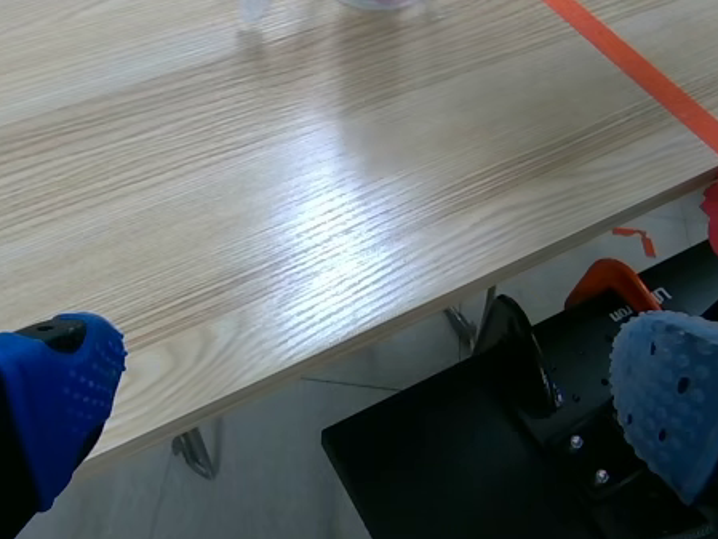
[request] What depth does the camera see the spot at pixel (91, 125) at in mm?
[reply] I'd estimate 343 millimeters.
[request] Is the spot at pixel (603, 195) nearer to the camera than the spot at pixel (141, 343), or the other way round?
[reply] The spot at pixel (141, 343) is closer to the camera.
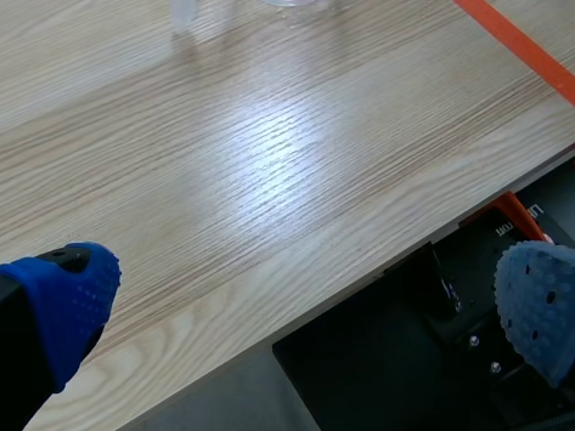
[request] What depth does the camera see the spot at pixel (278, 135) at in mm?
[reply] I'd estimate 305 millimeters.
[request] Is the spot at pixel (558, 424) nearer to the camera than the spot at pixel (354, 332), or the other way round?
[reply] The spot at pixel (558, 424) is closer to the camera.
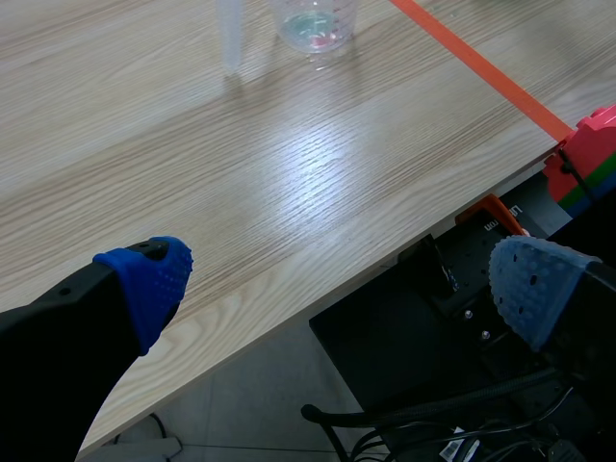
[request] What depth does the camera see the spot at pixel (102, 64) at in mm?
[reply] I'd estimate 354 millimeters.
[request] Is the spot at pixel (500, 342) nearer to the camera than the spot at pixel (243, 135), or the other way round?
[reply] The spot at pixel (243, 135) is closer to the camera.
